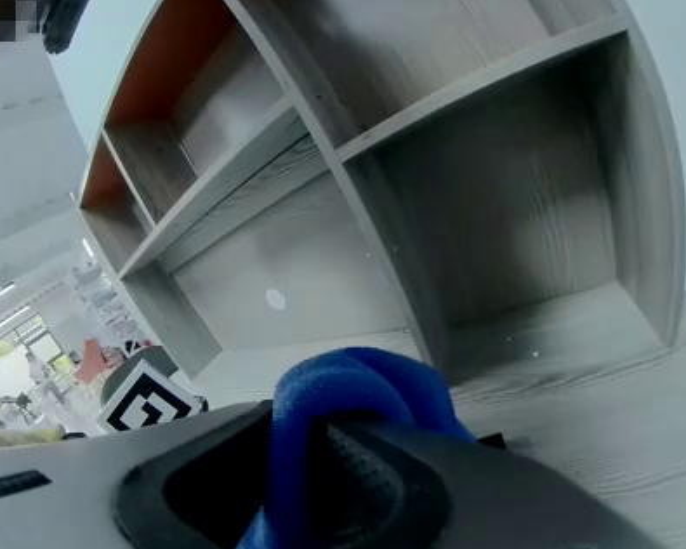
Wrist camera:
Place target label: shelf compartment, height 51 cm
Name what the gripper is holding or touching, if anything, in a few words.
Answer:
a bunched blue cloth
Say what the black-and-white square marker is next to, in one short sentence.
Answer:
The black-and-white marker is next to the gripper, on its left side.
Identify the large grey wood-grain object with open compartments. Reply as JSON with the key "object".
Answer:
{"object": "shelf unit"}
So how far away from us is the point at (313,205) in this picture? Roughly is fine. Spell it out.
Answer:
Thirty-eight centimetres.
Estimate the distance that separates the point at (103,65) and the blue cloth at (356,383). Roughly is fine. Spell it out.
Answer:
Eighty-two centimetres.
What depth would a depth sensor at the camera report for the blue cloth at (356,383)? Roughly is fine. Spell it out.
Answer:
Nine centimetres.
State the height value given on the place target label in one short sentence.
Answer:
The height given on the label is 51 cm.
